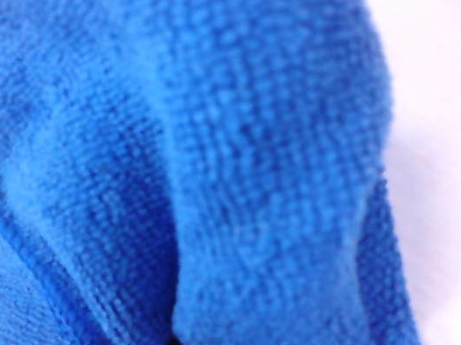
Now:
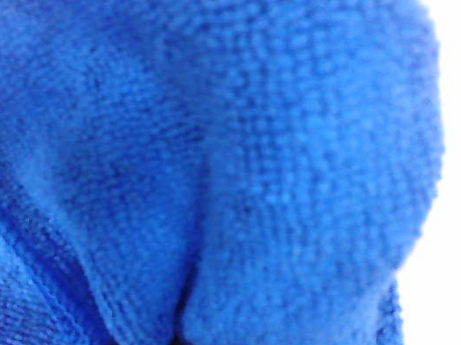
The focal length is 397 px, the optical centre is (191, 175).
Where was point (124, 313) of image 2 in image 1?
moved
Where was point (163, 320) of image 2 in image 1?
moved
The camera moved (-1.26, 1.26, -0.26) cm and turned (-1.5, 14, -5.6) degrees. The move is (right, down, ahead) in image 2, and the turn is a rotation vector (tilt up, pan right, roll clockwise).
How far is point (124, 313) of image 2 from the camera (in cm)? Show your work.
In image 1: it moved, so can't triangulate
Estimated depth ≈ 7.9 cm
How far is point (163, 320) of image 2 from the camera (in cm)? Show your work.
In image 1: it moved, so can't triangulate
Estimated depth ≈ 8.0 cm
